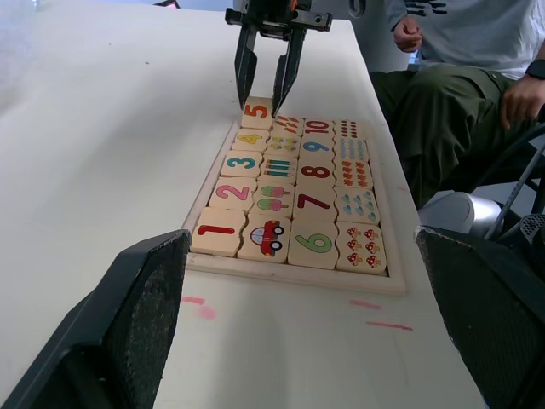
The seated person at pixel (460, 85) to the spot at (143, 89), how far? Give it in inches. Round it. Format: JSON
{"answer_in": 30}
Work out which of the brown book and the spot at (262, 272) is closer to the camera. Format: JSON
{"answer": null}
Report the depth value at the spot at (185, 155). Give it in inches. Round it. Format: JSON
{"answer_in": 11}
